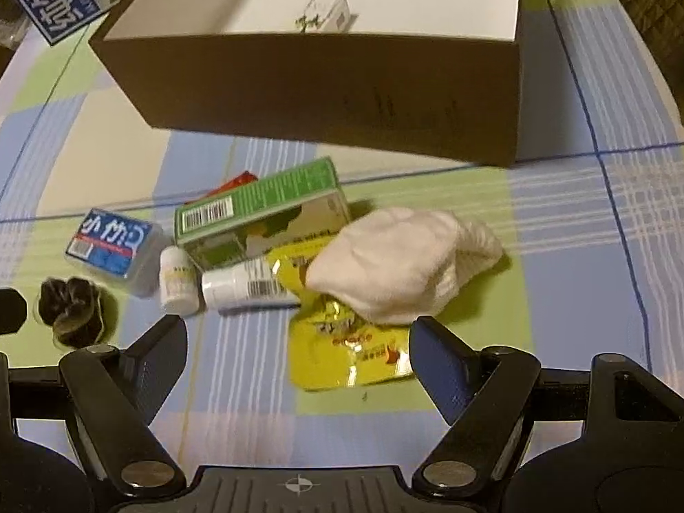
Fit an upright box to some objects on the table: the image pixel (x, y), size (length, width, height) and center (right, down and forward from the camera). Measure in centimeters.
1. small white bottle: [252, 283]; [6.0, 2.9, 2.5]; [-6.1, 2.1, 34.6] cm

